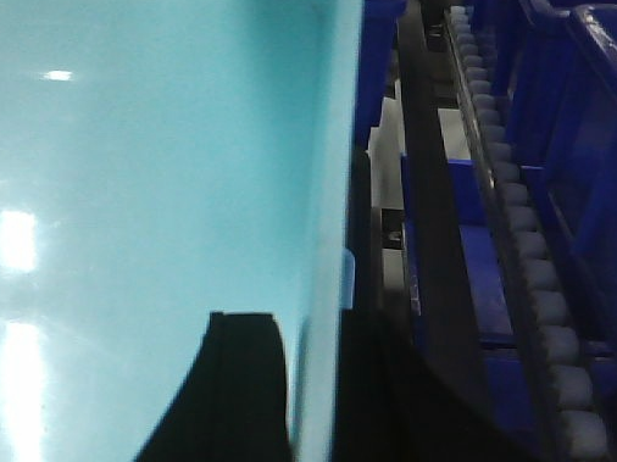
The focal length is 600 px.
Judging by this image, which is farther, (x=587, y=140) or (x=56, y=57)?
(x=587, y=140)

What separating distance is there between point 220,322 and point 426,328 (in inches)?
13.63

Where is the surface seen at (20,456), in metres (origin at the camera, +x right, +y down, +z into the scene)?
(-0.085, 0.066, 0.183)

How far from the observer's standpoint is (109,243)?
0.670ft

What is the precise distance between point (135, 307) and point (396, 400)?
135 millimetres

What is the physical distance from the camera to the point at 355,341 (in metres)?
0.100

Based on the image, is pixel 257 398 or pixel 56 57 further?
pixel 56 57

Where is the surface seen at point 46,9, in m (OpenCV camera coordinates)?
(-0.092, -0.078, 0.207)

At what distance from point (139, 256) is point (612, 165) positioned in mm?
347

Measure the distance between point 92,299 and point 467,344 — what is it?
295 millimetres

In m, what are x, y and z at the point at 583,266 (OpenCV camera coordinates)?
(0.214, 0.027, 0.484)

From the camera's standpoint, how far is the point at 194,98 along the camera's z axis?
212mm

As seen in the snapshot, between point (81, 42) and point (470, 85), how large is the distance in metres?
0.631

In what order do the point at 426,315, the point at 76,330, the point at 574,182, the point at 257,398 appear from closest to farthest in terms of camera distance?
the point at 257,398 → the point at 76,330 → the point at 426,315 → the point at 574,182

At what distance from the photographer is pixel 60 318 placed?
0.649 ft

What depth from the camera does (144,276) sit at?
8.02 inches

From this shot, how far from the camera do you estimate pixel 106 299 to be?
20.1cm

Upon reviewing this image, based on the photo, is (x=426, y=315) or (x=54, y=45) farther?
(x=426, y=315)

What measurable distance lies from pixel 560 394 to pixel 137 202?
34.6cm

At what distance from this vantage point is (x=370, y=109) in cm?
55.8

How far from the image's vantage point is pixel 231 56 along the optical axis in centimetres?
21.6

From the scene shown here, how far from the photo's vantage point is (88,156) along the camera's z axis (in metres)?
0.204

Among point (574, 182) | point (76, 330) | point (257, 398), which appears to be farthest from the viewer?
point (574, 182)
